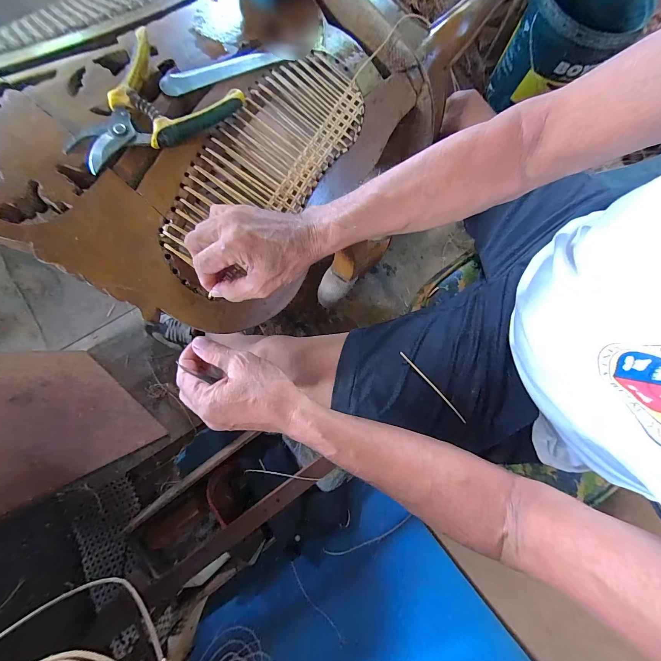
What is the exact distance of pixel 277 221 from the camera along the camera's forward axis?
0.298m

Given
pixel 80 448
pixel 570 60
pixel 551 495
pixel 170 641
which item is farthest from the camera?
pixel 570 60

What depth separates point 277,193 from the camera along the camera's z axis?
14.69 inches

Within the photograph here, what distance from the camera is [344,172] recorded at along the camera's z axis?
416 mm

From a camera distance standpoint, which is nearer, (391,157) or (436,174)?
(436,174)

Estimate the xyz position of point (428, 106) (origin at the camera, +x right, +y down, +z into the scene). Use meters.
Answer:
(0.164, -0.374, 0.498)

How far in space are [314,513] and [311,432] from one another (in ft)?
1.760

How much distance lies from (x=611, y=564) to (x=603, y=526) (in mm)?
32

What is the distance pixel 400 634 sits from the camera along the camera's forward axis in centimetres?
46.9

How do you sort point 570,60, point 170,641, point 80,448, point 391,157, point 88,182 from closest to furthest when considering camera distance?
point 88,182
point 391,157
point 80,448
point 170,641
point 570,60

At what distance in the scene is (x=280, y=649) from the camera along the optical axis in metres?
0.530

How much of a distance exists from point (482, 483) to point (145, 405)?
840mm

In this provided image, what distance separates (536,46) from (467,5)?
570 millimetres

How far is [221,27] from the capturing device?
38.0cm

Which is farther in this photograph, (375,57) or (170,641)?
(170,641)

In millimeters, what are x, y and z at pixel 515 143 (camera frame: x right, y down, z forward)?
(170, -173, 277)

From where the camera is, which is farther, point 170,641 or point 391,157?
point 170,641

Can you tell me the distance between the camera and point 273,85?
0.382 m

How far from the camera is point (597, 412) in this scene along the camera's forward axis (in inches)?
11.17

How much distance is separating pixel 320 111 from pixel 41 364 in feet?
2.615

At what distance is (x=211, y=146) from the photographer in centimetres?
34.7

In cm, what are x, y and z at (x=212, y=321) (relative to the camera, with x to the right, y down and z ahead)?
(-13.7, -1.1, 34.4)

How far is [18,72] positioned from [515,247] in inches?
26.38
